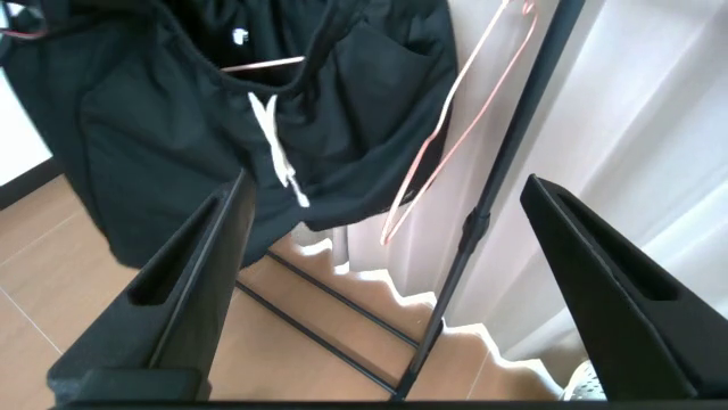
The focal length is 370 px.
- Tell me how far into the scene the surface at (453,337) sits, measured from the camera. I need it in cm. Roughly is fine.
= 124
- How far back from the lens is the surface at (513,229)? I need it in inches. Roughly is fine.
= 32
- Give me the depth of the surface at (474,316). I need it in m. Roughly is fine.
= 1.19
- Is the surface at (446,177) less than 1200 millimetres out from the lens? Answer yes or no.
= yes
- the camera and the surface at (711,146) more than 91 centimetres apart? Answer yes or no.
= no
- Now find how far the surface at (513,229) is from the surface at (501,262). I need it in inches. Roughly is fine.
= 6
